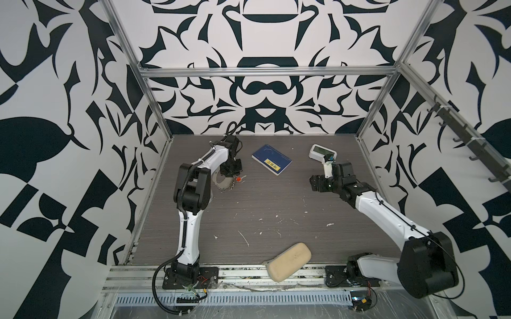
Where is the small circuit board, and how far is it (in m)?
(361, 301), 0.716 m
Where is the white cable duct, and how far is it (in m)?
(305, 297), 0.719 m
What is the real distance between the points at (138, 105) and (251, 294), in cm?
94.8
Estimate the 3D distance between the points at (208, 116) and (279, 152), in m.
0.460
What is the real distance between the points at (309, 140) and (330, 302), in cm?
80.1
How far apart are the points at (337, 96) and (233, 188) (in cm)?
73.6
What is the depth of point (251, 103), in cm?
110.5
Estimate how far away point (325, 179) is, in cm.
78.7
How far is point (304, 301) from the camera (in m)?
0.713
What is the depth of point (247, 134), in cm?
125.3
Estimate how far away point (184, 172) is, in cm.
59.0
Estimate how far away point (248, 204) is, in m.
0.950
